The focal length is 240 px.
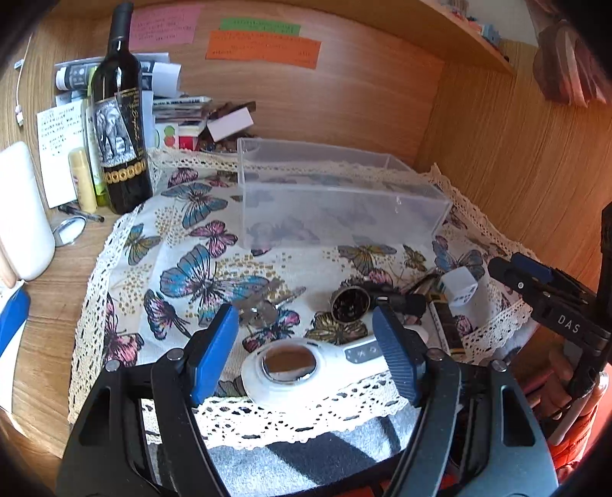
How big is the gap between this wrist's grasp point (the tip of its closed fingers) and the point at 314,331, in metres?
0.052

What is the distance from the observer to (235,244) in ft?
0.762

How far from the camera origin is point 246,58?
30.9cm

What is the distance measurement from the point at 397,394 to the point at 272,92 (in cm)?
47.7

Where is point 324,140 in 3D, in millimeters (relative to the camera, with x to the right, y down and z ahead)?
(39, -227, 464)

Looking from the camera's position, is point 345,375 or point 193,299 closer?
point 345,375

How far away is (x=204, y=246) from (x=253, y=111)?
302 millimetres

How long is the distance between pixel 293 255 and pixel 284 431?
16.3cm

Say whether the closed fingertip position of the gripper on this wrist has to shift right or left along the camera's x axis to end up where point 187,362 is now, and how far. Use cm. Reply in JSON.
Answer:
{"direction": "left", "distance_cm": 4.1}

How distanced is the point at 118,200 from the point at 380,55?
0.538 metres

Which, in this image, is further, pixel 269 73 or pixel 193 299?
pixel 269 73

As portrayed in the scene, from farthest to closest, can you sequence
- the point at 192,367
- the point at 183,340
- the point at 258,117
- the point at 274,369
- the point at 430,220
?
the point at 258,117, the point at 430,220, the point at 183,340, the point at 274,369, the point at 192,367

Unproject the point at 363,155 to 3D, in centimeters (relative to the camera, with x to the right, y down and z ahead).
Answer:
(9.4, -14.9, 35.6)

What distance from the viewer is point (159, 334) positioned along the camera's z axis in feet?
0.438

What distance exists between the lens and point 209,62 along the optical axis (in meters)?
0.293

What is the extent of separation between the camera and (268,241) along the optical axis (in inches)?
9.00

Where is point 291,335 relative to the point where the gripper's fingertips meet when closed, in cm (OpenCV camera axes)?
(-1.1, 3.2, 3.7)

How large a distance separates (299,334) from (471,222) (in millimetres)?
431

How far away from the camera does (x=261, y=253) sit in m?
0.229

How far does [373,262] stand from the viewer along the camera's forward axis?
250 millimetres

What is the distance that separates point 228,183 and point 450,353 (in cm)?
35.1

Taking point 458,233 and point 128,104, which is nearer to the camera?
point 128,104

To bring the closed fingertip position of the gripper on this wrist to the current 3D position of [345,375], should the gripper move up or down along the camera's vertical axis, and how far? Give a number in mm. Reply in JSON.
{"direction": "down", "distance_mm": 45}

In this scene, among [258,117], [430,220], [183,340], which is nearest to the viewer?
[183,340]

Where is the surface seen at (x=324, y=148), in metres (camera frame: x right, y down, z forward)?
(0.026, -0.148, 0.331)

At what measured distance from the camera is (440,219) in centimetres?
27.2

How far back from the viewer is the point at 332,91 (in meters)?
0.396
